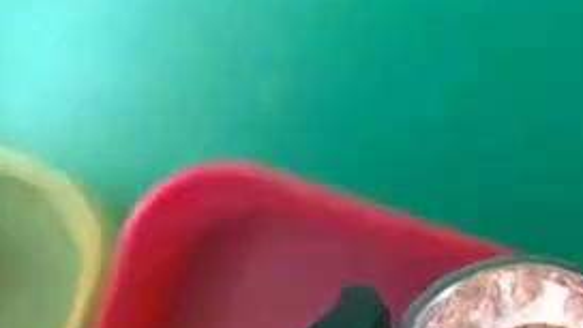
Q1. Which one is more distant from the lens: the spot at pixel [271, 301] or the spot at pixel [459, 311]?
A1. spot at pixel [271, 301]

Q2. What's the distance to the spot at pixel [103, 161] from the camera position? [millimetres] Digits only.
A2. 208

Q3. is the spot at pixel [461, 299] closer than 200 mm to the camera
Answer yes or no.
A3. yes

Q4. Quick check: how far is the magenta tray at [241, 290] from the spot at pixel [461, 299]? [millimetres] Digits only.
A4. 127

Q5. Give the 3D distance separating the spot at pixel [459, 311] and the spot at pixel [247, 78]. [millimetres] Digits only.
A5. 137

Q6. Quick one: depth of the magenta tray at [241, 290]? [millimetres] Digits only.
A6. 206

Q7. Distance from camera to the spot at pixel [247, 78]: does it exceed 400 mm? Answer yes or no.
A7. no

